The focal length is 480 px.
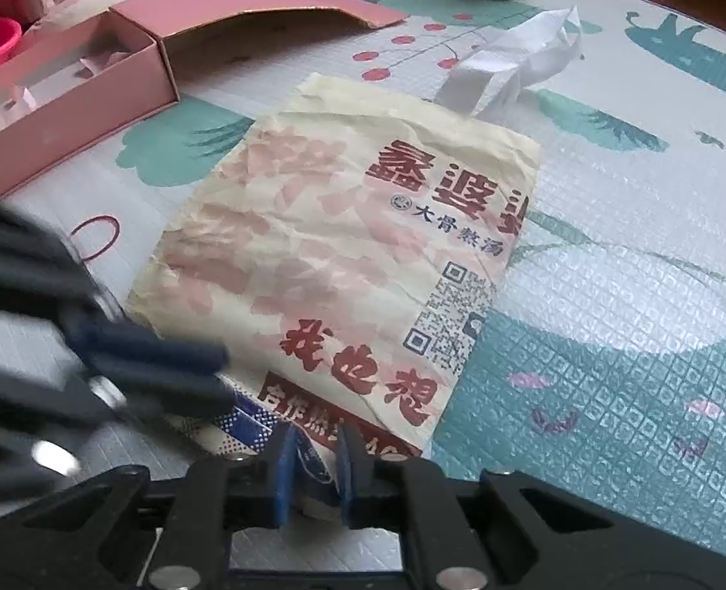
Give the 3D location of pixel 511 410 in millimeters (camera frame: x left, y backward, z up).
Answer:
(-55, -167, -41)

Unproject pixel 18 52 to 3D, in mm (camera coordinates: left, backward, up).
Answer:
(544, -564, 412)

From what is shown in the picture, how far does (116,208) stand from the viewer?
0.278m

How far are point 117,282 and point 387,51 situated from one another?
0.309m

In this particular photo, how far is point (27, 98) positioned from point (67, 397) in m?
0.534

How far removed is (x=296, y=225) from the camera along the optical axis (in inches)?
7.92

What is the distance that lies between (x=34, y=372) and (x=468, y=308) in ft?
0.680

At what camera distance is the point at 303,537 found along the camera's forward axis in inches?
5.66

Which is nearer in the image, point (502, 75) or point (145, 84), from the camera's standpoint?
point (502, 75)

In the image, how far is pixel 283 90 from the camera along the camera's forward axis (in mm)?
359

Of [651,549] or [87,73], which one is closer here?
[651,549]

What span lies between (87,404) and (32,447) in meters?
0.022

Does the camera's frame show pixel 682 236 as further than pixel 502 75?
No

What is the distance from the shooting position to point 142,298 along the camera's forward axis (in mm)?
196

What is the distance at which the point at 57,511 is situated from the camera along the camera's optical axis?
6.4cm

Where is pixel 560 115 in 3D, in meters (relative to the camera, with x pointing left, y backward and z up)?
(-0.139, -0.301, 0.125)

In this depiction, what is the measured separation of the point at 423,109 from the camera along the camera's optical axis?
242 millimetres

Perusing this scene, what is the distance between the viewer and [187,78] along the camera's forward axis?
41.0 cm

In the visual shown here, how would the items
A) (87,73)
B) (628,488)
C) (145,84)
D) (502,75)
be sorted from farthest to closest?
1. (87,73)
2. (145,84)
3. (502,75)
4. (628,488)

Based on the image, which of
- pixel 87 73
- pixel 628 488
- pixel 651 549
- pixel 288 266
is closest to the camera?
pixel 651 549

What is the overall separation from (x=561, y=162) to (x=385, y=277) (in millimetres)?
151

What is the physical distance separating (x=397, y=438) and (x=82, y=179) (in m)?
0.299

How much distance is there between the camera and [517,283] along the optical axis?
0.676ft
